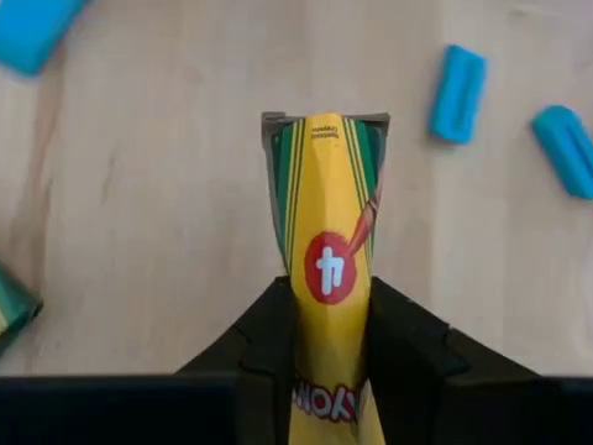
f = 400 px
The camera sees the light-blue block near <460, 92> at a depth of 21.5 cm.
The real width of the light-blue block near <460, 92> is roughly 2.3 cm.
